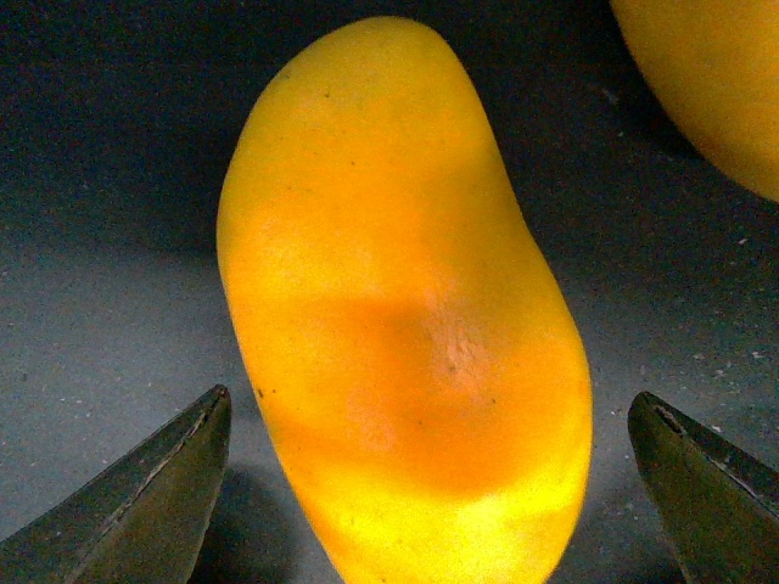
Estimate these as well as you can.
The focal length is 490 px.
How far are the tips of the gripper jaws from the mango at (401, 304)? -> Around 0.034 m.
